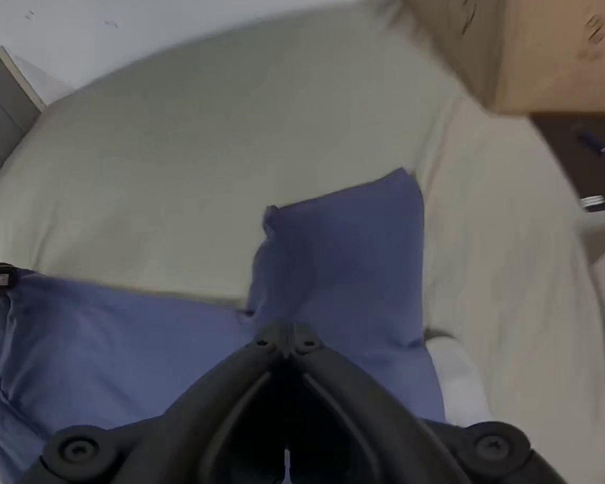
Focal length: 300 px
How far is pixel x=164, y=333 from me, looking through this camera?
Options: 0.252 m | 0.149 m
0.252 m
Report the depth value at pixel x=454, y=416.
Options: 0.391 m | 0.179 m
0.179 m
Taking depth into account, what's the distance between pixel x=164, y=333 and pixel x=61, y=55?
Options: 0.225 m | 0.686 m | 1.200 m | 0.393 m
1.200 m
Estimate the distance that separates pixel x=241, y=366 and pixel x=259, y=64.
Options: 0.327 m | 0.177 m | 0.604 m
0.604 m
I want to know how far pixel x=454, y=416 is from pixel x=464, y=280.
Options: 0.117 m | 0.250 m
0.117 m
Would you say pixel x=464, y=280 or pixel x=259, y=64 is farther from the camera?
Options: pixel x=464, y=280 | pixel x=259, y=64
pixel x=259, y=64
